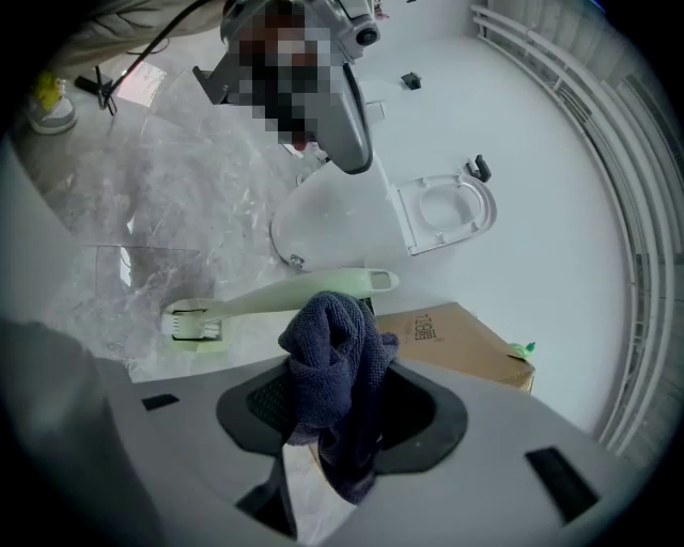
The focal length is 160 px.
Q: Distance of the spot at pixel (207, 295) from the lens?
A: 316 mm
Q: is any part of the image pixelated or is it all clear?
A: Yes, a patch near the top is pixelated.
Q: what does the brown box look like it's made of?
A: Cardboard, by the look of it.
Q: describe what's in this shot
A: A fisheye view of a gripper holding a dark blue cloth above a pale green brush, a cardboard box and a white toilet with its seat up, with another device and someone's shoe near the top.
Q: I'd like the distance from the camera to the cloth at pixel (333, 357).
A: 77 mm
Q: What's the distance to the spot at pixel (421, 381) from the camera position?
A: 63 mm
